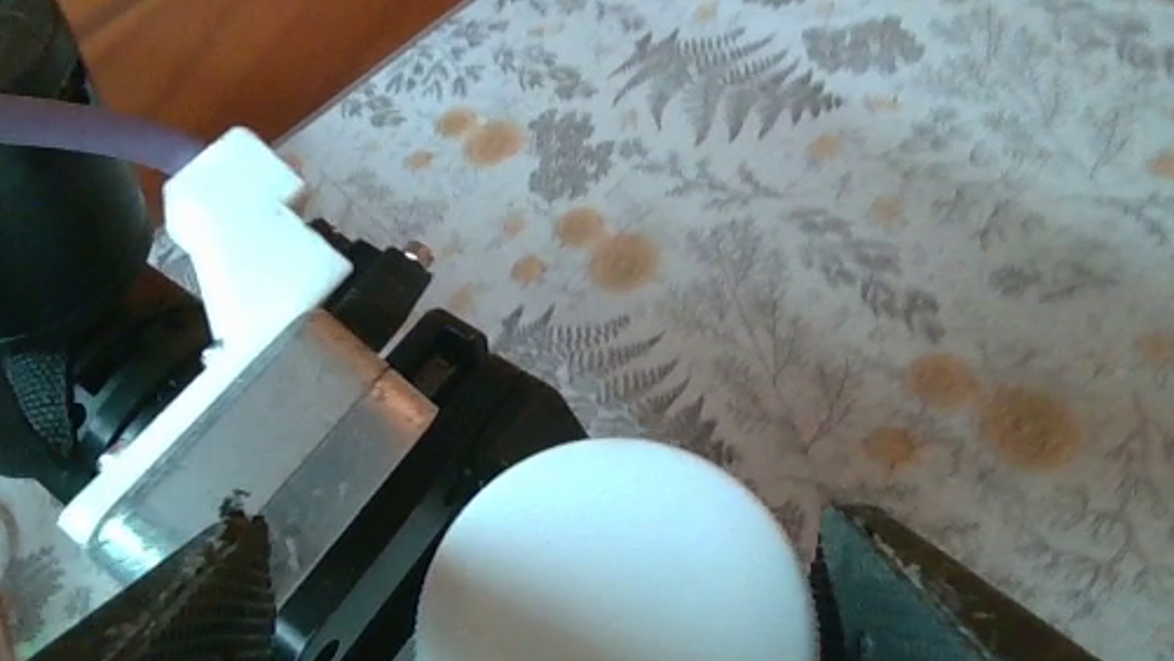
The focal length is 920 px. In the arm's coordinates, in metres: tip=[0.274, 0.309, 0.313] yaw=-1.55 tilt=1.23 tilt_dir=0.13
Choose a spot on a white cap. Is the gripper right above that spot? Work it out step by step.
White cap: pixel (615, 622)
Spot straight below the gripper: (542, 557)
Error right in the image ≈ 0.008 m
Error up in the image ≈ -0.009 m
Image right, in the arm's axes = (cos(yaw), sin(yaw)) = (cos(-1.55), sin(-1.55)) = (0.021, -1.000)
Image up, in the arm's axes = (-sin(yaw), cos(yaw)) = (1.000, 0.021)
Move = error right × image right + error up × image up = 0.008 × (0.021, -1.000) + (-0.009) × (1.000, 0.021) = (-0.009, -0.008) m
Goal = tip + move = (0.274, 0.309) + (-0.009, -0.008) = (0.265, 0.301) m
Length of the move = √((-0.009)² + (-0.008)²) = 0.012 m
Lined up (within 0.02 m)? 0.012 < 0.02, so yes
